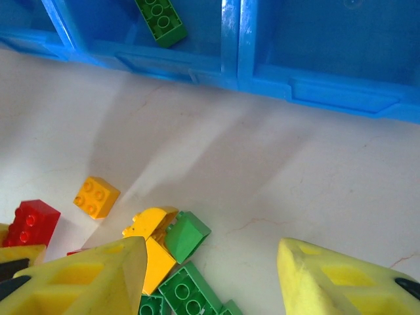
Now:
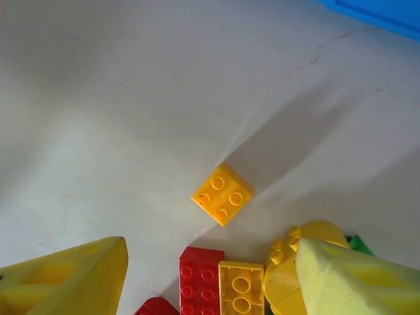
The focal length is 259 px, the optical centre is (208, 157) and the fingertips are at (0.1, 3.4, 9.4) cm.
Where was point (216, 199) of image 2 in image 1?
[86, 198]
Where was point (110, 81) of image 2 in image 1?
[29, 138]
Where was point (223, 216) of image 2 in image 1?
[91, 209]
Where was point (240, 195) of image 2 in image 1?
[101, 191]
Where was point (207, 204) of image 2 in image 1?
[81, 202]
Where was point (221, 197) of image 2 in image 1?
[89, 196]
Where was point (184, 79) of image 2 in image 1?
[73, 128]
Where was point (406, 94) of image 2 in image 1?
[196, 113]
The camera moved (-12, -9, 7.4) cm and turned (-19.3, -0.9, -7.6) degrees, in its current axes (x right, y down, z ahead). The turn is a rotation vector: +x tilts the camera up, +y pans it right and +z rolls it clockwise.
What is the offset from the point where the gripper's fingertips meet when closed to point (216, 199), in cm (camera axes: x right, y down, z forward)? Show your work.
Same point in image 1: (86, 198)
Lens distortion: small
Without the rotation = (86, 198) rotated by (19.3, 0.9, 7.6) degrees = (91, 94)
Parallax in x = 91 - 216 = -125 px
Pixels from centre = 91 - 208 = -117 px
Depth = (focal length · move right - pixels from centre · move ahead) / parallax = (259 · (-12) - (-117) · 7.4) / (-125) = (-3108 - (-865.8)) / (-125) = -2242.2 / (-125) = 17.9 cm
Right of the camera = (x - centre x) · depth / focal length = (216 - 208) · 17.9 / 259 = 0.6 cm
Down from the camera = (y - centre y) · depth / focal length = (199 - 157) · 17.9 / 259 = 2.9 cm
From the fingertips = (right, down, depth) - fingertips = (0.6, 2.9, 17.9) - (0.1, 3.4, 9.4) = (0.5, -0.5, 8.5) cm
Would the fingertips close on that exact spot? no
